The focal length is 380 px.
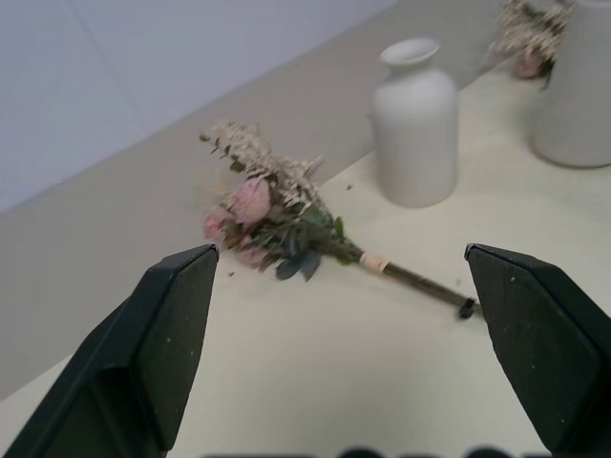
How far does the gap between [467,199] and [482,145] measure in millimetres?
92

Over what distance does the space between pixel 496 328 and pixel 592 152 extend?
0.34 metres

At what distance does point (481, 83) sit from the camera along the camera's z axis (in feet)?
1.66

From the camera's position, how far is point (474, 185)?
37.2cm

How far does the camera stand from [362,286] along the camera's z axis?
321 mm

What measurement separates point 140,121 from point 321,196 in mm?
419

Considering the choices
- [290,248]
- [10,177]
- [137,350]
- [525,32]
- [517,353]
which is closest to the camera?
[137,350]

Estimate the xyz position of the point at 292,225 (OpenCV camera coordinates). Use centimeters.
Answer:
(-1.2, -0.4, 33.3)

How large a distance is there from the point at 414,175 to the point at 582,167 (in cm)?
15.9

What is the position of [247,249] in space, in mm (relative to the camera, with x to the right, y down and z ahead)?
(-56, 18, 358)

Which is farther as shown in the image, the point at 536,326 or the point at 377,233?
the point at 377,233

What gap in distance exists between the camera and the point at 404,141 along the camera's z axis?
1.076ft

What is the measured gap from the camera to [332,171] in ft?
1.49

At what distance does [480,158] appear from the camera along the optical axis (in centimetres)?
39.8

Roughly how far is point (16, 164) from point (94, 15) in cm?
26.1

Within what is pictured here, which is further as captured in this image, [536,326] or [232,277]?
[232,277]

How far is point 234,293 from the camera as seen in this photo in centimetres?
35.8

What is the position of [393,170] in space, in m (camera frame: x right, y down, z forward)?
(0.082, -0.057, 0.354)

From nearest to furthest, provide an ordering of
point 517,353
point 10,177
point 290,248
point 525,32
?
point 517,353 < point 290,248 < point 525,32 < point 10,177

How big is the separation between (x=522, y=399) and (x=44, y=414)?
8.9 cm

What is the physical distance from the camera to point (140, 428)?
0.07 meters

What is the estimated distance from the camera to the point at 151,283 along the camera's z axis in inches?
2.90

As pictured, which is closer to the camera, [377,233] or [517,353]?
[517,353]
